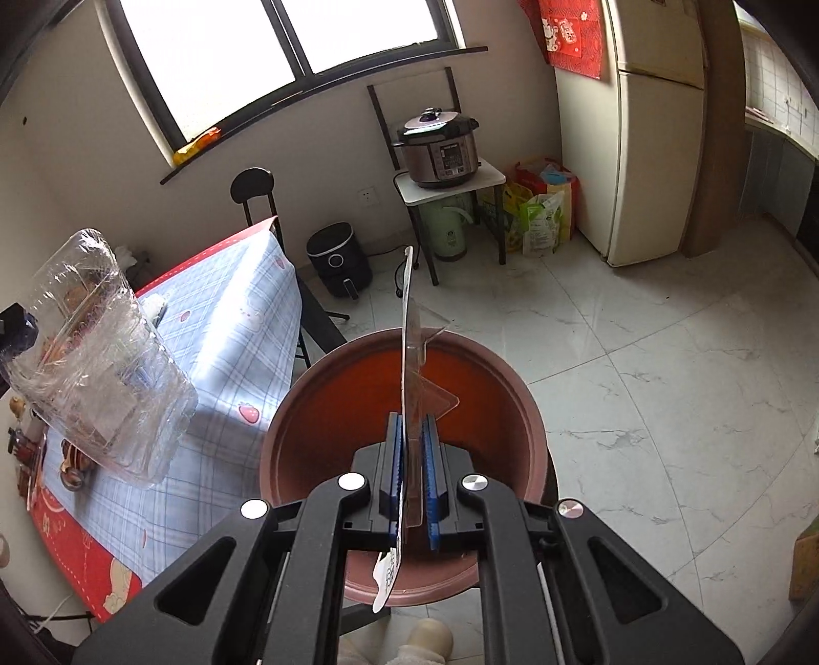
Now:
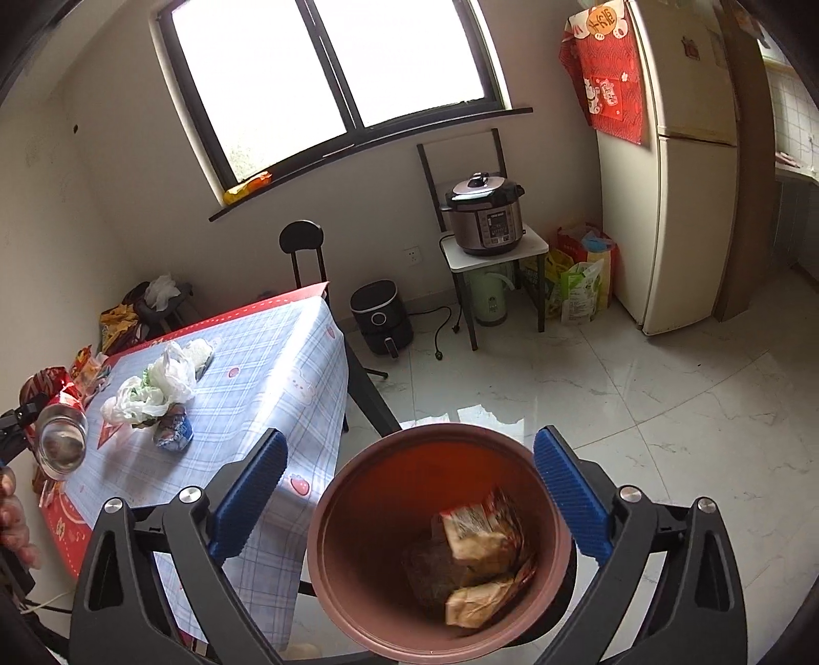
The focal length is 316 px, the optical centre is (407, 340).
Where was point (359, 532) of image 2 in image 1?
[318, 461]
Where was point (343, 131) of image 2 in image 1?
[292, 79]
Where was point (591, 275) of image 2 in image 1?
[552, 206]
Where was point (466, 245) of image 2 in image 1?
[420, 178]
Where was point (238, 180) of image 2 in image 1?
[187, 140]
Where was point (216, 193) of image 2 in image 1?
[165, 155]
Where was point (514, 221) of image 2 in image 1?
[469, 153]
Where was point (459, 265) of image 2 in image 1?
[414, 198]
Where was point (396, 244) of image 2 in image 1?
[350, 186]
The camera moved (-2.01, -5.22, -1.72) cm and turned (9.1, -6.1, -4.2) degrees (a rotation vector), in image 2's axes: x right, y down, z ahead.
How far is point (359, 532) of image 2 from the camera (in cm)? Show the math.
Match in image 1: (318, 461)
Lens distortion: too large to triangulate
Depth ≈ 33.1 cm
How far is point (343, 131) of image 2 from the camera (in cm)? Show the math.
Match in image 1: (292, 79)
Lens distortion: too large to triangulate
Depth ≈ 121.8 cm
